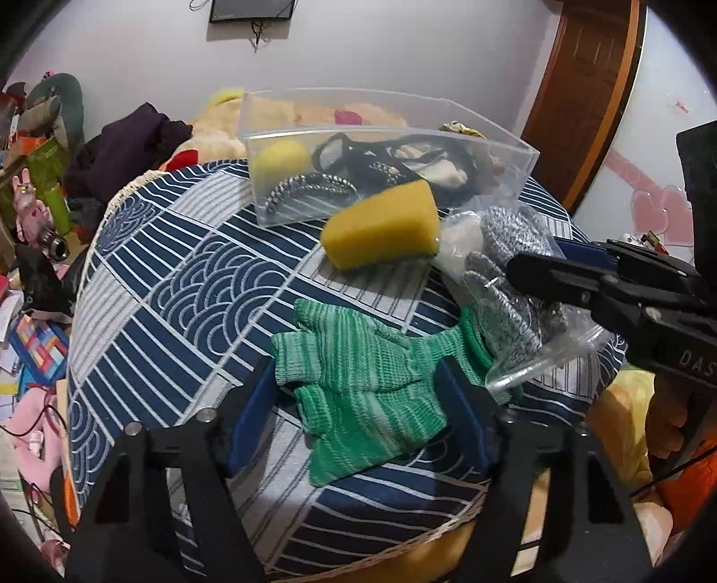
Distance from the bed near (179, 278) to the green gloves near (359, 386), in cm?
13.1 centimetres
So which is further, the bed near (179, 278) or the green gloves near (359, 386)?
the bed
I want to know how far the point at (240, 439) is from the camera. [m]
0.067 metres
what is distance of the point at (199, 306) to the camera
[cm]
13.9 centimetres
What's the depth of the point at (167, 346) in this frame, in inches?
4.8 inches
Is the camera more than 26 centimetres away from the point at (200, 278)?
no
